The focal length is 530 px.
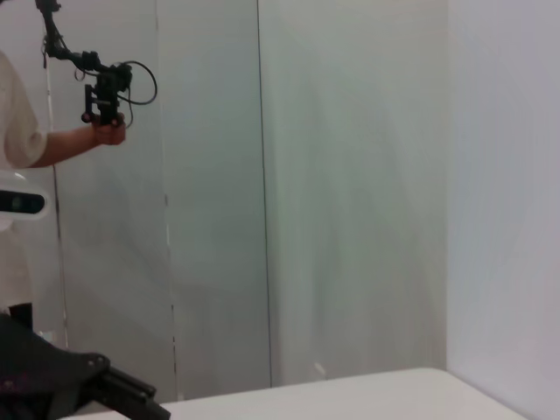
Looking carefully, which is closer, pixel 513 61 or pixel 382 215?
pixel 513 61

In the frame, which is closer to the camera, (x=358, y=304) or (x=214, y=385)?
(x=358, y=304)

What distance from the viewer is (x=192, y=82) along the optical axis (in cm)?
162.5

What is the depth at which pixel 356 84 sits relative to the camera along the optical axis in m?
1.08

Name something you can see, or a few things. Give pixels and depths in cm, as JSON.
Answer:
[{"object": "person", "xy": [27, 157], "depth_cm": 105.1}]

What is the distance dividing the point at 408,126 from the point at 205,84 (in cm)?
87.2

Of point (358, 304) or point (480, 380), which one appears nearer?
point (480, 380)

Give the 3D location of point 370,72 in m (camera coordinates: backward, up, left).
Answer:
(-1.028, 0.269, -0.164)

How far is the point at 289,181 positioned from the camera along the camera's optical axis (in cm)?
148.7

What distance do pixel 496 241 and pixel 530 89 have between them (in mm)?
186

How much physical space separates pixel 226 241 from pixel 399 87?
900 millimetres

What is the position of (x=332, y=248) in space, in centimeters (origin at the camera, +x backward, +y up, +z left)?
(-128.8, -9.2, -11.2)

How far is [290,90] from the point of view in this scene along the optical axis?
55.52 inches

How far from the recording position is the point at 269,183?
5.372ft

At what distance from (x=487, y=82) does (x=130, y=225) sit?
4.048 feet

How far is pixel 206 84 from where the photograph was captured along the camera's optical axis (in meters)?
1.63

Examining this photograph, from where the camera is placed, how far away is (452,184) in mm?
737

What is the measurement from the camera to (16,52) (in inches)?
55.89
